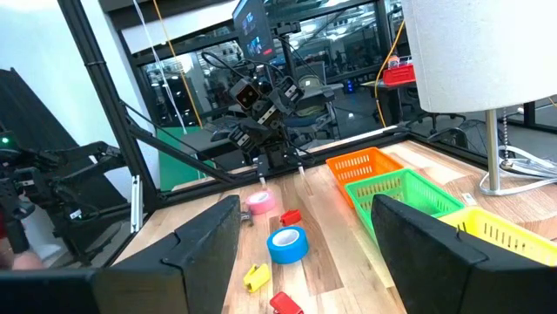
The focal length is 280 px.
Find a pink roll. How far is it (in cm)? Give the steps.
Pixel: (259, 201)
Edges: (248, 206), (273, 198)
Span in the image = √((273 - 248)² + (206 - 198)²) = 26 px
Actual span ≈ 5.4 cm
Depth = focal length × actual span / span in the image = 280 × 5.4 / 26 = 58.2 cm
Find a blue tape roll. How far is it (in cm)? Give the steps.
Pixel: (287, 241)
Edges: (269, 250), (306, 240)
Span in the image = √((306 - 269)² + (250 - 240)²) = 38 px
Actual span ≈ 5.6 cm
Depth = focal length × actual span / span in the image = 280 × 5.6 / 38 = 41.3 cm
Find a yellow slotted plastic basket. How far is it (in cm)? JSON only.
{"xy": [473, 219], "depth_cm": 31.9}
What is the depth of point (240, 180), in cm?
77.6
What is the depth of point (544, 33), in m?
0.255
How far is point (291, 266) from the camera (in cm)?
40.0
